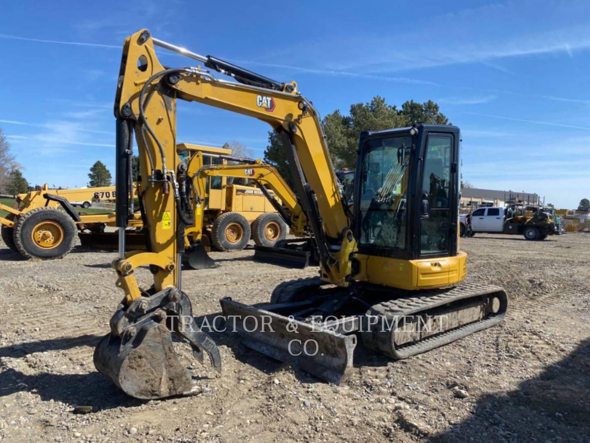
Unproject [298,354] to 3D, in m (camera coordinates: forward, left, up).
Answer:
(4.84, -0.04, -1.41)

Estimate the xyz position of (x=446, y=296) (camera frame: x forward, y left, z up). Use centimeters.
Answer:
(555, -184, -92)

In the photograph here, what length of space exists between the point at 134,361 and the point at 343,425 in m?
1.76

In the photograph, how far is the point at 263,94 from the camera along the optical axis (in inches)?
192

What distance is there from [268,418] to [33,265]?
946cm

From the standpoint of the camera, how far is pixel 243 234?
1427 cm

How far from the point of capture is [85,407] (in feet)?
12.1

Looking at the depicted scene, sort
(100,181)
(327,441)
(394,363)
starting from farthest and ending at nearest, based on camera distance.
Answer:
1. (100,181)
2. (394,363)
3. (327,441)

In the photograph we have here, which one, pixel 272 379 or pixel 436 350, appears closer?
pixel 272 379

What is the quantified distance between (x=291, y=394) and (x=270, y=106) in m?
2.94

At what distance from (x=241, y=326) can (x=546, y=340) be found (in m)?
3.83

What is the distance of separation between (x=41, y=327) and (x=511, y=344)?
5984mm

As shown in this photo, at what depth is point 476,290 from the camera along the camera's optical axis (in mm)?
6023

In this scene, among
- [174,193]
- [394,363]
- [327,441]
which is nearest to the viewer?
[327,441]

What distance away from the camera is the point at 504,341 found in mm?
5656

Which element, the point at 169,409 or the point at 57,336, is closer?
the point at 169,409

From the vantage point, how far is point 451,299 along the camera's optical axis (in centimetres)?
545

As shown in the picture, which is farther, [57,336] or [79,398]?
[57,336]

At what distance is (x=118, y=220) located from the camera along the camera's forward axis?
401 cm

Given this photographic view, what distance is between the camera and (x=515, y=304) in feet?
25.6

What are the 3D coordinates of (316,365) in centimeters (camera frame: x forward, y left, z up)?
(459, -22, -145)

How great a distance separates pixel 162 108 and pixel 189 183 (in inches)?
29.8

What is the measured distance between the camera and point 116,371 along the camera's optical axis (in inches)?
145
